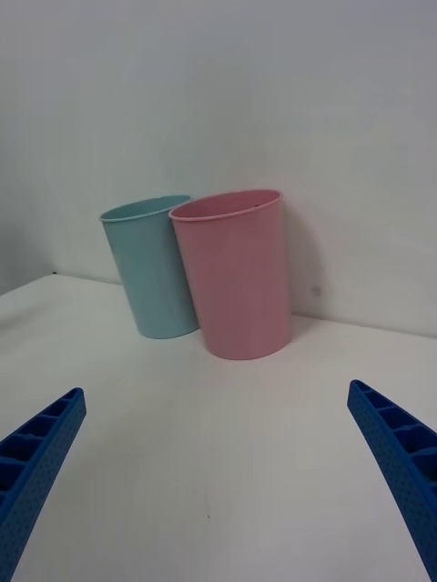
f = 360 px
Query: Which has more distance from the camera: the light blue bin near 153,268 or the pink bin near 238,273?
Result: the light blue bin
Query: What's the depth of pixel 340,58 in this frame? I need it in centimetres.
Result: Roughly 42.6 cm.
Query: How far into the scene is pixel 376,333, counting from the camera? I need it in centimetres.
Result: 54.0 cm.
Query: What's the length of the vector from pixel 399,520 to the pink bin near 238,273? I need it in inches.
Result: About 12.0 in.
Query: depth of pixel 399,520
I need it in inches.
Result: It's about 11.6 in away.
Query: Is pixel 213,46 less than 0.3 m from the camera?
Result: No
